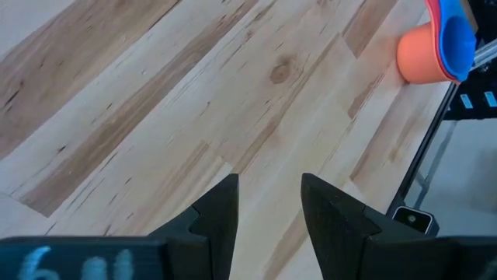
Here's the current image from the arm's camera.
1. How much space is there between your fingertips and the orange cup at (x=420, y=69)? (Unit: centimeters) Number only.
33.4
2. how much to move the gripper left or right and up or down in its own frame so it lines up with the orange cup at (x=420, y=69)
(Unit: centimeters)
right by 21.7; up by 3.3
